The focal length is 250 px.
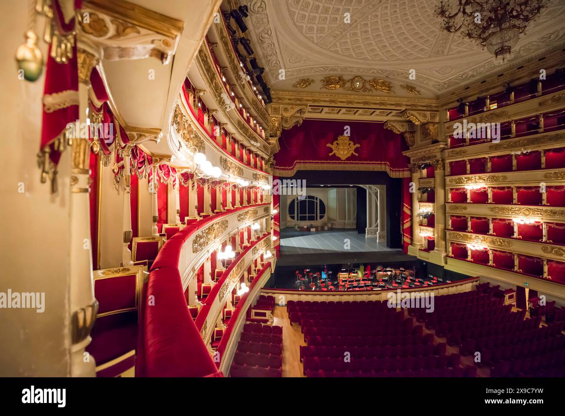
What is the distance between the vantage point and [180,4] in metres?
1.39

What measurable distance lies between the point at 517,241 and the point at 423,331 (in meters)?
7.44

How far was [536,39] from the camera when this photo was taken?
10.5m

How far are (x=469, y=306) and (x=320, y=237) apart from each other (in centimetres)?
1415

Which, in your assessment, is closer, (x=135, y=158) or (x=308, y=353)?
(x=135, y=158)

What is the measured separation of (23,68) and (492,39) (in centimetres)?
1071

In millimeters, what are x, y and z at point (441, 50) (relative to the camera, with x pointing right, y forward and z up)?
(7159, 11172, 7091)

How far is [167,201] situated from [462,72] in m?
15.6

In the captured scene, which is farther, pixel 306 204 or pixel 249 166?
pixel 306 204

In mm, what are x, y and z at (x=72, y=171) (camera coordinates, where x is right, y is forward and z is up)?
(-1038, 1228, 180)

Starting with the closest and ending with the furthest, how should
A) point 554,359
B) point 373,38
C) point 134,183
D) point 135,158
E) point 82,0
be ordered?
point 82,0
point 135,158
point 134,183
point 554,359
point 373,38

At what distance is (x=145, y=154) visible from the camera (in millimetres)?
4559

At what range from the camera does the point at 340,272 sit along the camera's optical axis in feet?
47.7

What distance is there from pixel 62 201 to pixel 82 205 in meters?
0.10

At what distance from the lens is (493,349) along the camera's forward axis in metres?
6.83

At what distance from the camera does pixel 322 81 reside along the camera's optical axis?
13.7m

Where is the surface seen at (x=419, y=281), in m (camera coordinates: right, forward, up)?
(8.24, 14.98, -4.43)

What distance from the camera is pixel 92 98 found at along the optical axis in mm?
2143

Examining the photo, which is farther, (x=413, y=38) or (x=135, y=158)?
(x=413, y=38)

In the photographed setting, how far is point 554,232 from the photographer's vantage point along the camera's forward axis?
1077 cm

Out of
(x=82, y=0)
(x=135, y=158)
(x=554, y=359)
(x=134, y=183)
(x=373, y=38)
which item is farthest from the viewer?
(x=373, y=38)

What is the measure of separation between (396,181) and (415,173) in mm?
1482
